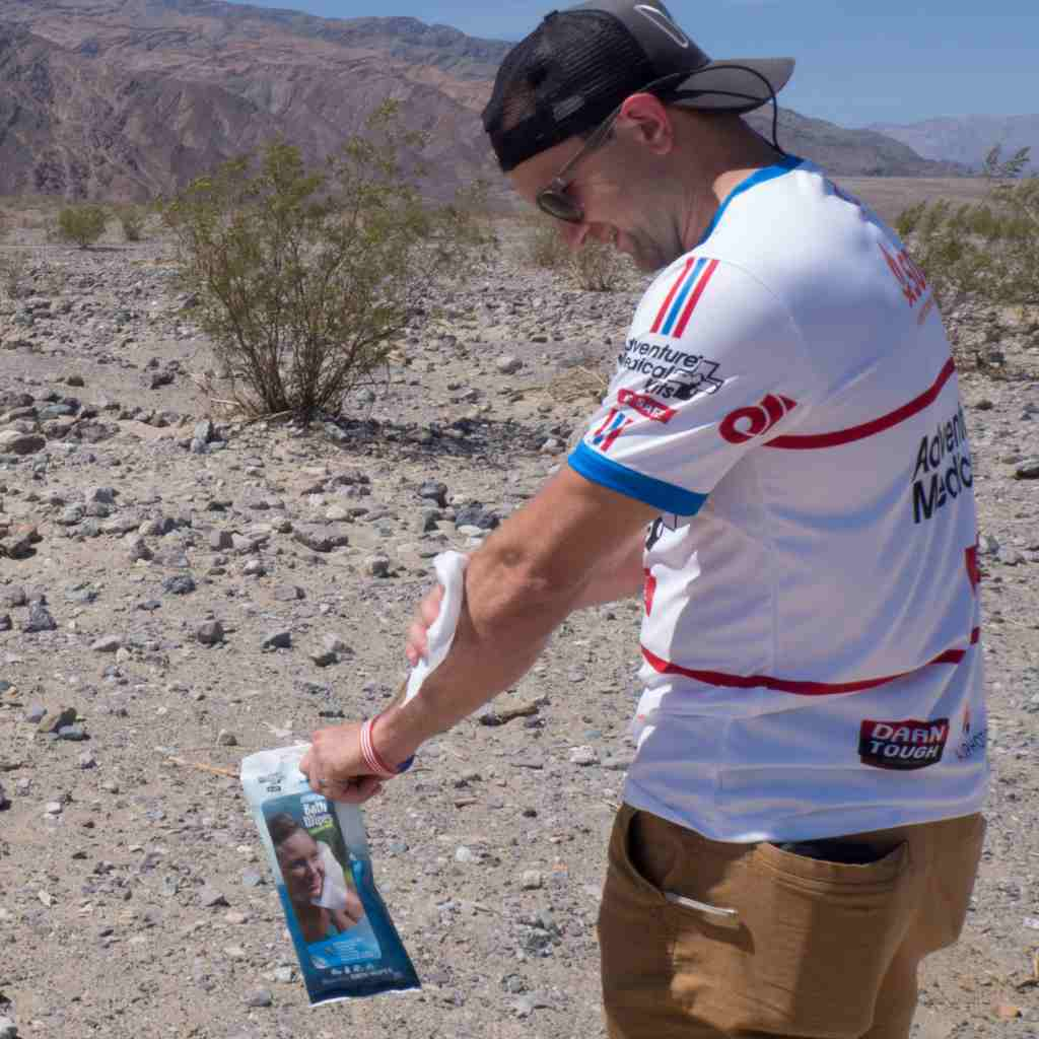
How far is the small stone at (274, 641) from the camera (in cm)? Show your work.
Opposite edges: (261, 643), (292, 639)
True span ≈ 9.6 cm
Apparent span = sqrt((292 - 261)^2 + (643 - 639)^2) = 31 px
Focal length ≈ 1400 px
Distance = focal length * true span / apparent span = 1400 * 9.6 / 31 = 433.5 cm
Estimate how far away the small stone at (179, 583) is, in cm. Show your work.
Opposite edges: (162, 584), (196, 584)
True span ≈ 11.1 cm
Apparent span = 196 - 162 = 34 px
Distance = focal length * true span / apparent span = 1400 * 11.1 / 34 = 457.1 cm
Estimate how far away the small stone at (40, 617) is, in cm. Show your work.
Opposite edges: (21, 624), (56, 624)
True span ≈ 10.6 cm
Apparent span = 56 - 21 = 35 px
Distance = focal length * true span / apparent span = 1400 * 10.6 / 35 = 424.0 cm
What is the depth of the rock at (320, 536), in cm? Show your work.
Opposite edges: (292, 536), (348, 539)
True span ≈ 20.6 cm
Apparent span = sqrt((348 - 292)^2 + (539 - 536)^2) = 56 px
Distance = focal length * true span / apparent span = 1400 * 20.6 / 56 = 515.0 cm
